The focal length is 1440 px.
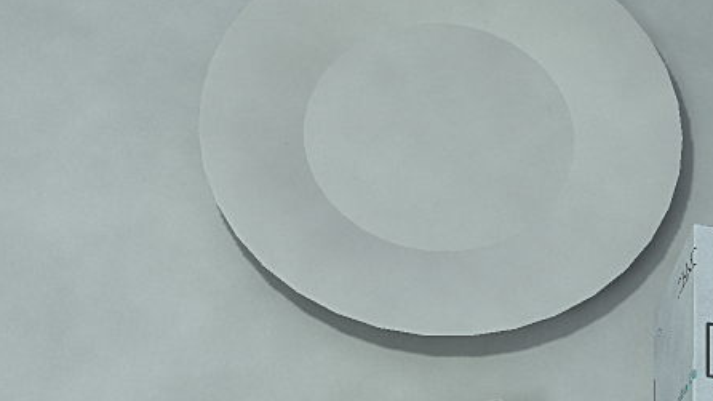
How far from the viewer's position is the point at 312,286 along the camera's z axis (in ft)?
1.923

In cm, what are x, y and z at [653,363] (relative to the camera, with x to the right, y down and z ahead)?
(12.2, 6.7, 58.8)

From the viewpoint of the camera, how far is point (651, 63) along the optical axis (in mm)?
645

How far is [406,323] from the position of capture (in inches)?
22.76

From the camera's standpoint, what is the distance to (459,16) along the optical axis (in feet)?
2.195

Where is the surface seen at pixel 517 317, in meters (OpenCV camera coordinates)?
(0.065, 0.047, 0.580)

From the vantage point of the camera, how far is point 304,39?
25.81 inches

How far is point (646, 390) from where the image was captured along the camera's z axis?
582 mm

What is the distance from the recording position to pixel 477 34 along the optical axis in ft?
2.185

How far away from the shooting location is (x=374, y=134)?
63.7 centimetres
